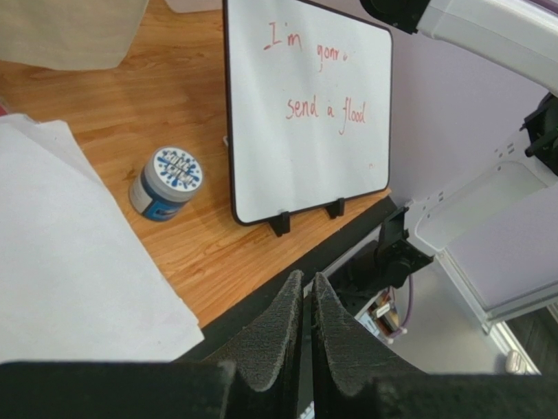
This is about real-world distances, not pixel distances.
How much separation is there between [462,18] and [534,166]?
0.182 metres

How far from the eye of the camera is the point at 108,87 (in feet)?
1.992

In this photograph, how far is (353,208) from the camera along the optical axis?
2.667 feet

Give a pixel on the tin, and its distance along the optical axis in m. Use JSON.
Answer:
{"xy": [168, 183], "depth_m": 0.498}

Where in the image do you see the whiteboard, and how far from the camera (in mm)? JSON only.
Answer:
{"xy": [308, 104], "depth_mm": 653}

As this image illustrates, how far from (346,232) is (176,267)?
33.6cm

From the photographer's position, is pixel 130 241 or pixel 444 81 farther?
pixel 444 81

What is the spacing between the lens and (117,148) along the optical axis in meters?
0.568

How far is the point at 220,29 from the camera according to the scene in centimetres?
82.5

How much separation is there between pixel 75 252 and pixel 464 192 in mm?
435

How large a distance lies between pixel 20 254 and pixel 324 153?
1.422 ft

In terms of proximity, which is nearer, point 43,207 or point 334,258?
point 43,207

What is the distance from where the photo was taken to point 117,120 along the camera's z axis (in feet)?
1.935

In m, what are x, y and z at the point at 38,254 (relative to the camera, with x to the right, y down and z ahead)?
(-0.224, 0.042, 0.429)

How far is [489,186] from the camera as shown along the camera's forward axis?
50.3 centimetres

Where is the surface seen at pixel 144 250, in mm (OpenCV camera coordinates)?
(-148, 46, 506)

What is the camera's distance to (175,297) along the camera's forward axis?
19.54 inches

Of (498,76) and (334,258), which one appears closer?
(334,258)

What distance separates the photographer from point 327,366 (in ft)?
0.239
